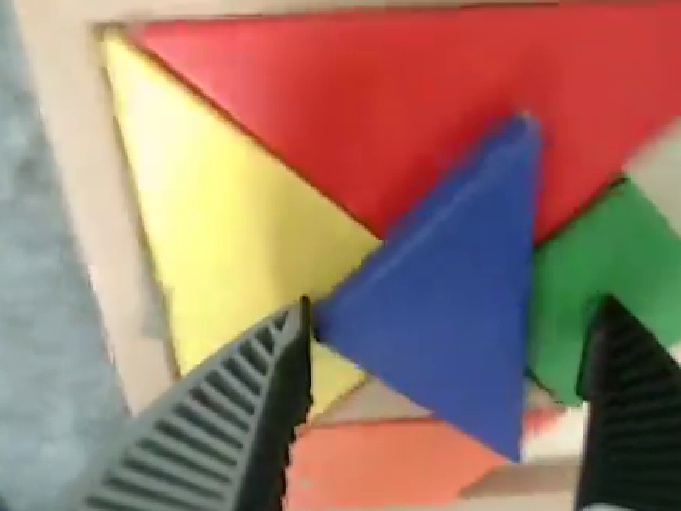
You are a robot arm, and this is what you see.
Tell me how far into the scene the wooden tray at (85, 178) sits, measured from the camera. No need to be exact. 11cm.
how far apart the blue triangle at (457, 277) and the red triangle at (480, 85)
No need to be exact. 3cm.
Compute the norm of the vector from point (296, 33) to the wooden tray at (85, 178). No need to be exact. 4cm.
How far is the red triangle at (480, 85) from me, looking through this camera? No need to be exact. 10cm.
What depth would a depth sensor at the camera report for the blue triangle at (457, 277)? No need to be exact. 11cm.
Based on this photo, what's the distance between point (602, 171) and point (412, 341)? No need to be exact. 4cm.
